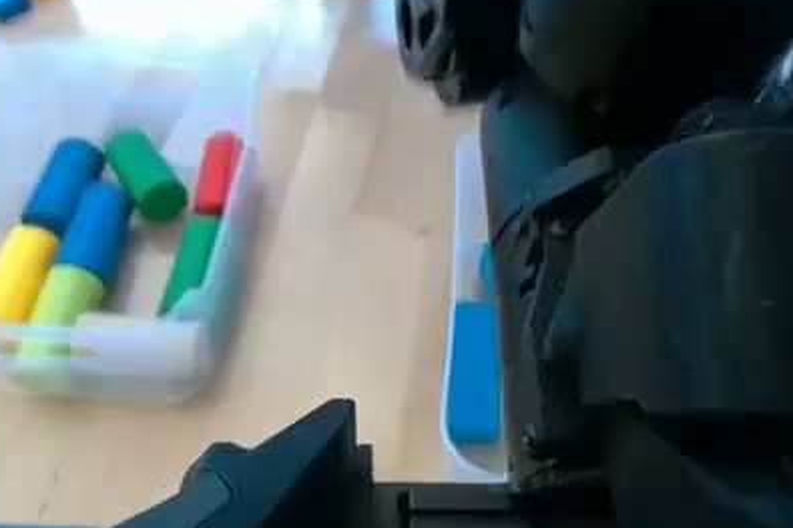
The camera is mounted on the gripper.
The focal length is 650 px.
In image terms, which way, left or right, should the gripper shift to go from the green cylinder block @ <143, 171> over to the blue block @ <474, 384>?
Right.
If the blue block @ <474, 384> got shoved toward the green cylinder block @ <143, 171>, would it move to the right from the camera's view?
No.
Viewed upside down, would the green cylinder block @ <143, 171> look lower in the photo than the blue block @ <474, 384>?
Yes.
